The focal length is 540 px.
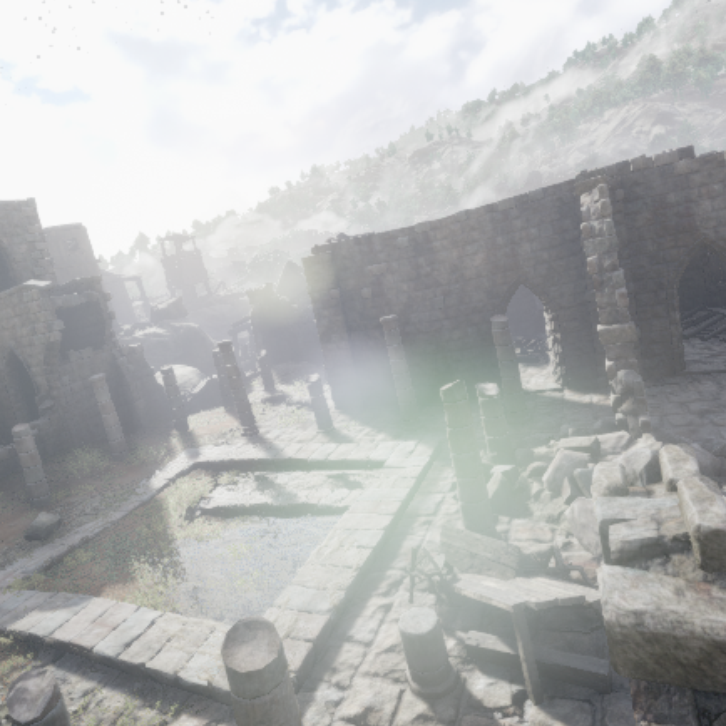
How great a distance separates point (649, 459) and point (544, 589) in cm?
421

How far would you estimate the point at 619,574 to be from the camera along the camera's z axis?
347 centimetres

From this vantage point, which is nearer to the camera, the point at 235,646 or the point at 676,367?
the point at 235,646

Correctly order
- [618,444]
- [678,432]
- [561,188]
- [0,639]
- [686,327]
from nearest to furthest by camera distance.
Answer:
1. [0,639]
2. [618,444]
3. [678,432]
4. [561,188]
5. [686,327]

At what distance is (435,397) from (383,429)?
9.82 ft

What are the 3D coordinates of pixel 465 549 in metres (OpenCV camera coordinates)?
(1.85, 3.46, 10.51)

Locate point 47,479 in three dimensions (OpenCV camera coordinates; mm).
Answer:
(-11174, 4093, 18134)

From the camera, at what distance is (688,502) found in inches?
138

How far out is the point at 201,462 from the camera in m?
18.7

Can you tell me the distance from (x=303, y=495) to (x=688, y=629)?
13.5 m

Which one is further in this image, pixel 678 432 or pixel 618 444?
pixel 678 432

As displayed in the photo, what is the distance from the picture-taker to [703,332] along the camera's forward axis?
74.3ft

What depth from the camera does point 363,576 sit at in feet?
35.3

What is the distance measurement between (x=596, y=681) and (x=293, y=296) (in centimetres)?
3573

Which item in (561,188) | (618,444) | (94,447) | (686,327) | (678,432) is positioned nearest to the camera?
(618,444)

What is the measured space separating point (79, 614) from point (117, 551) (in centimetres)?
343

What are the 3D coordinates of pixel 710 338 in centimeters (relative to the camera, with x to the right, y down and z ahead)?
(1298, -100, 2169)

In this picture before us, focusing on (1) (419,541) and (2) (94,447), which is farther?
(2) (94,447)

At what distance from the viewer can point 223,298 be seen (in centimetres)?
5695

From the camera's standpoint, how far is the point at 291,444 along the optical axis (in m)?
18.5

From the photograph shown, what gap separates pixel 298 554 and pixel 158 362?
1040 inches

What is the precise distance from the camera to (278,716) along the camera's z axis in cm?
438

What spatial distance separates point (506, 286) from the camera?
63.1ft
